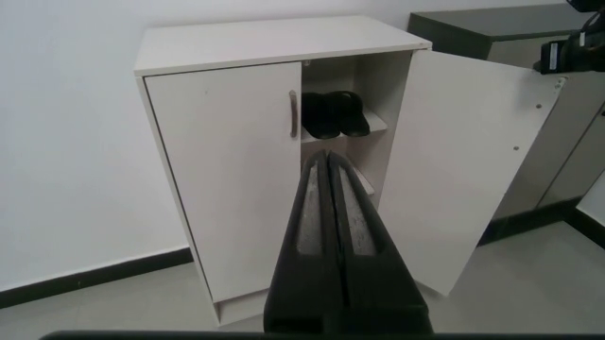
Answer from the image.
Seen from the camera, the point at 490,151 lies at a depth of 62 centimetres.
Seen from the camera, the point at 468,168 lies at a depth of 67 centimetres.
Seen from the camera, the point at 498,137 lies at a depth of 60 centimetres.
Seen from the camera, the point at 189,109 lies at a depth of 51 centimetres.
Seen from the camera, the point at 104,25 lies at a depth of 66 centimetres.
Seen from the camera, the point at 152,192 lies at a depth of 92 centimetres.
